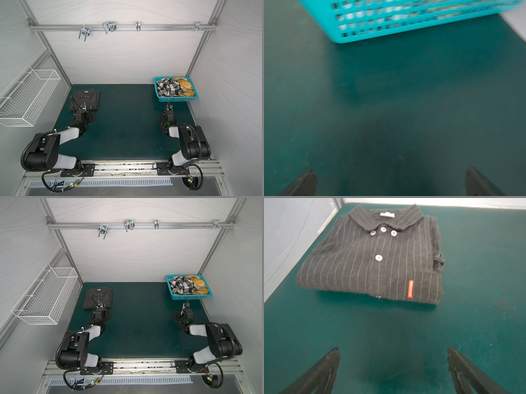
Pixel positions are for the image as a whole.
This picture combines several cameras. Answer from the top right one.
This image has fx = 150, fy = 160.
gripper has to go right for the teal basket seen at (401,6)? Reply YES or NO. Answer: YES
Up or down in my own frame, to aim at the teal basket seen at (401,6)? Reply in plain English. Answer: The gripper should go up.
Along the gripper's axis, how far is the teal basket seen at (401,6) ahead of the jaws? Measure in centimeters. Round it. Reply in plain English. Answer: 14 centimeters along the approach axis.
